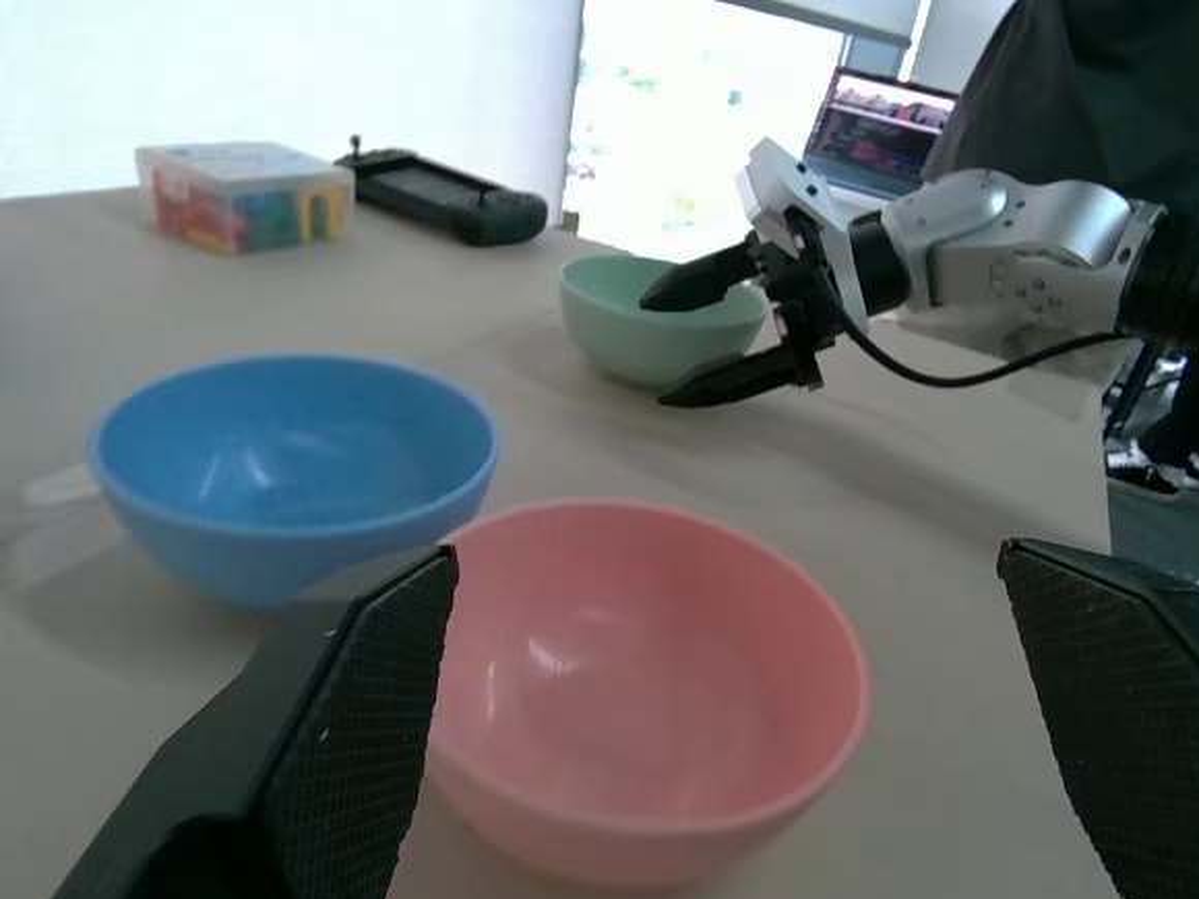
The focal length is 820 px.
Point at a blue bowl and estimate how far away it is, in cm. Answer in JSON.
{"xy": [263, 474], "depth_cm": 33.3}
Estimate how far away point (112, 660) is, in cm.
26.0
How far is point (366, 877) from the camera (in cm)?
7.2
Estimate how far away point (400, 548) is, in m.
0.261
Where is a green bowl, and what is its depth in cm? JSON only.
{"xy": [641, 346], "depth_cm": 47.5}
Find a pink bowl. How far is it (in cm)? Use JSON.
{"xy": [654, 693], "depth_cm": 27.6}
